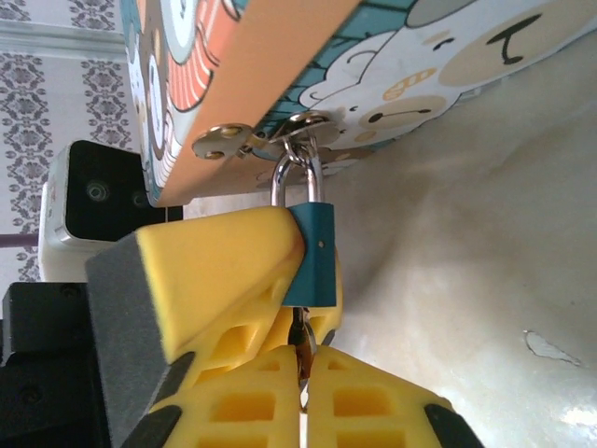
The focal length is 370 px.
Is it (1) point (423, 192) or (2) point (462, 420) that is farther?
(1) point (423, 192)

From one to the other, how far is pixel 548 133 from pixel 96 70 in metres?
0.832

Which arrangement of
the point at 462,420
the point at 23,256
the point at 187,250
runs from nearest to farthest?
1. the point at 462,420
2. the point at 187,250
3. the point at 23,256

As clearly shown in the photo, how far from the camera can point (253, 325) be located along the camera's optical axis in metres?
0.090

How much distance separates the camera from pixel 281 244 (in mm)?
87

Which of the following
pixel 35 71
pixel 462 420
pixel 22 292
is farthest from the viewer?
pixel 35 71

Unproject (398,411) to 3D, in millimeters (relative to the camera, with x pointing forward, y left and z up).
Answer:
(63, -17, -32)

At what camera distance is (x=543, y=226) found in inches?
3.35

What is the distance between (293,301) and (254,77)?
5.2cm

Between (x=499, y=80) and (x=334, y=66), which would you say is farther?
(x=499, y=80)

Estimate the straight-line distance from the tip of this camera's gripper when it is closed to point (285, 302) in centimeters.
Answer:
1.8

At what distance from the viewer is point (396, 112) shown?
3.80 inches

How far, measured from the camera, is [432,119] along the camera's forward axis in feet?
0.359

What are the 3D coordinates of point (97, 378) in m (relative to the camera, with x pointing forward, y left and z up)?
(0.114, 0.063, -0.047)

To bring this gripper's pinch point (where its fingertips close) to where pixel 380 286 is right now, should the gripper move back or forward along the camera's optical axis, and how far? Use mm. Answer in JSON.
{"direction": "forward", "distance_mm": 49}

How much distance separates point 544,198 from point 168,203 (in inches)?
4.64

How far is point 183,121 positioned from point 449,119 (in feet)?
0.240

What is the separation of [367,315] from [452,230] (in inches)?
2.32

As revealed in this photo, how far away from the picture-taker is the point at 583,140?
76 mm

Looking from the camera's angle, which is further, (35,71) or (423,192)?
(35,71)

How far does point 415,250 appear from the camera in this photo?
0.123 metres

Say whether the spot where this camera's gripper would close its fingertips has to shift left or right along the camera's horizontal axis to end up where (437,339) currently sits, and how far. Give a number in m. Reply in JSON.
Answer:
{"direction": "right", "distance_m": 0.045}

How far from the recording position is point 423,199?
117mm

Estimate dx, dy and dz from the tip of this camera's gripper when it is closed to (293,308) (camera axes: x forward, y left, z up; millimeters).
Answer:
(7, 2, 13)

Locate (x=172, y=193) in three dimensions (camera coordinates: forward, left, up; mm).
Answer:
(127, 44, 12)

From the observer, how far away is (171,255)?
3.32 inches

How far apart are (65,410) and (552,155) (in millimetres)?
145
